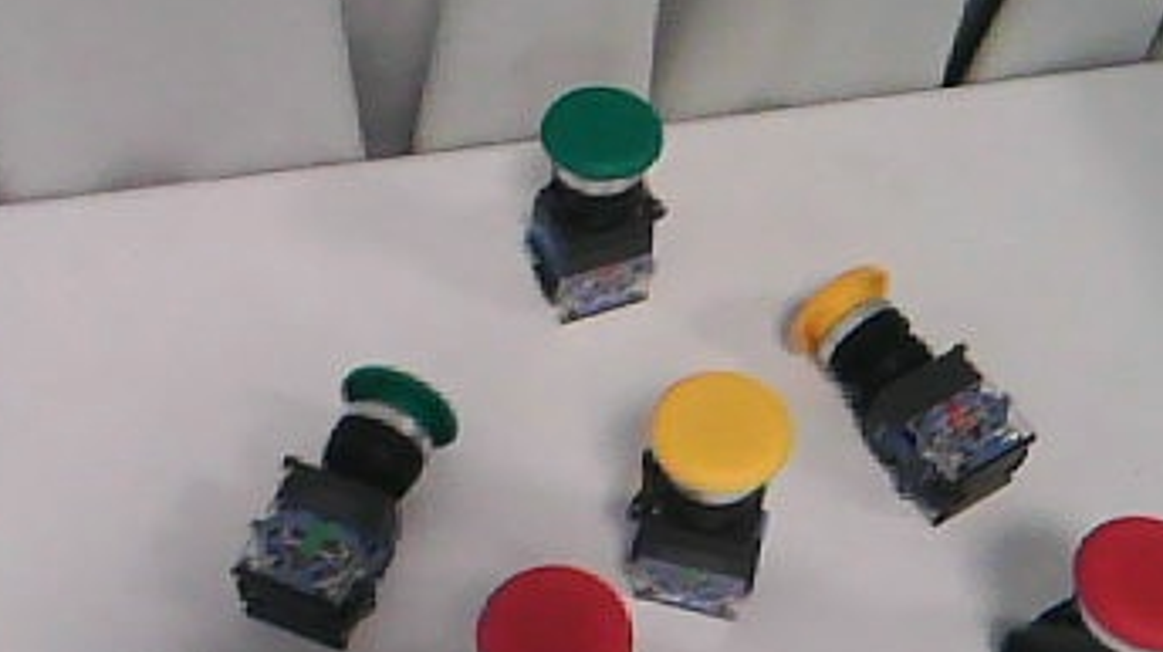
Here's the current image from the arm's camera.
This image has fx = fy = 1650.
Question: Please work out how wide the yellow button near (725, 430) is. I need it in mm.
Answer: approximately 37 millimeters

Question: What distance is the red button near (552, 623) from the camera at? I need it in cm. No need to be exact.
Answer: approximately 40 centimeters

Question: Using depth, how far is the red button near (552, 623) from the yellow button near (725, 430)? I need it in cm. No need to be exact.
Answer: approximately 7 centimeters

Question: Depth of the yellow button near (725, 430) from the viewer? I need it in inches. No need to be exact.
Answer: approximately 17 inches

